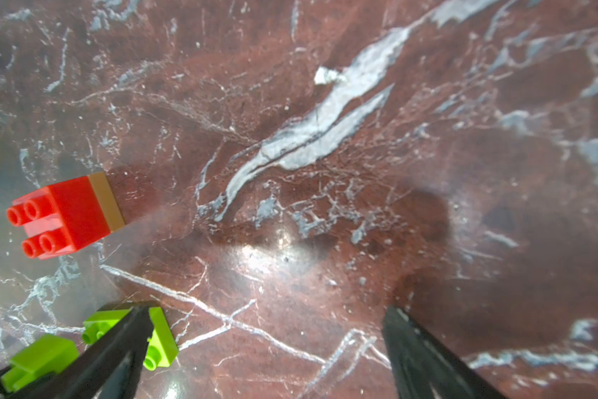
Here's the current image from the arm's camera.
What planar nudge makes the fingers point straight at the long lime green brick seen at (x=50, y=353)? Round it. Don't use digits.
Five inches to the left, two inches down
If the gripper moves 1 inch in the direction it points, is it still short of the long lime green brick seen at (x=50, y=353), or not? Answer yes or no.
No
